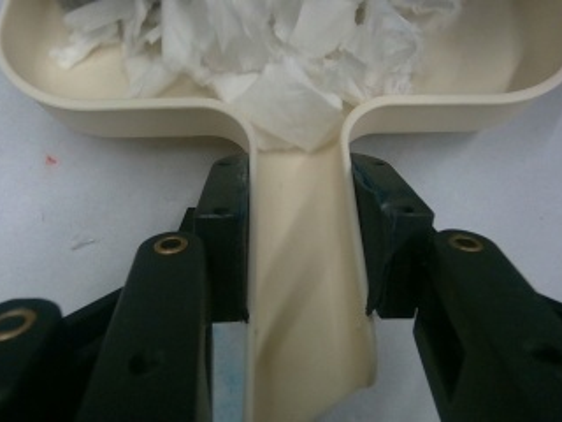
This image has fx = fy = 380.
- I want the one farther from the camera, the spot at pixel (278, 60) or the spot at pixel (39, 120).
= spot at pixel (39, 120)
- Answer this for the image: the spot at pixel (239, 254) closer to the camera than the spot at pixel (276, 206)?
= Yes.
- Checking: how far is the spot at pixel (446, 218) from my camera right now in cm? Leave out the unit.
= 12.8
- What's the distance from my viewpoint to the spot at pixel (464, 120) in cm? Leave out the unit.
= 10.3
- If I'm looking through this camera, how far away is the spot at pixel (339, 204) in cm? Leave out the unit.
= 9.8
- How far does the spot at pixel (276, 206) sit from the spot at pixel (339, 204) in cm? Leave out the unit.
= 1.7
